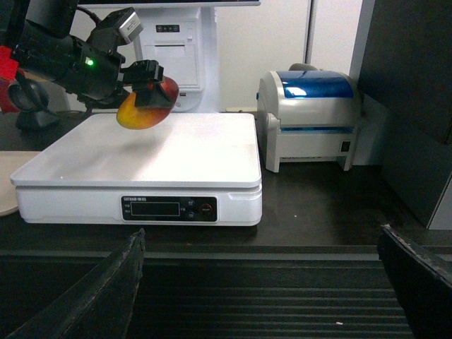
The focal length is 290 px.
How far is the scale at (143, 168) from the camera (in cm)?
43.2
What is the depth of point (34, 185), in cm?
39.3
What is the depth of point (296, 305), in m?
0.460
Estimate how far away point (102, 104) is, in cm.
36.4
